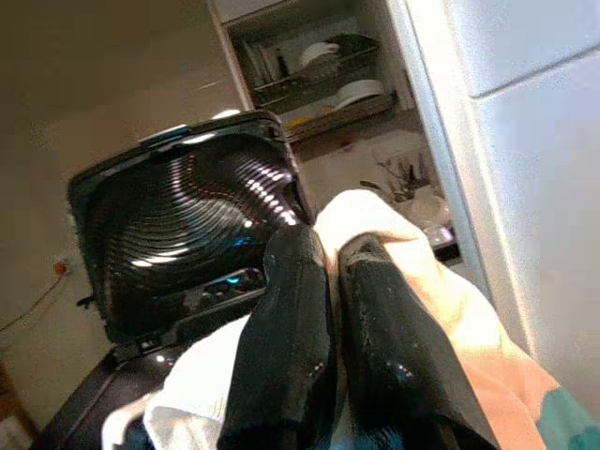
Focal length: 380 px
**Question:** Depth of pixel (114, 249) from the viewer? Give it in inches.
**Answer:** 31.4

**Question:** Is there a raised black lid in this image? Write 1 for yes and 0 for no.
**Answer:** 1

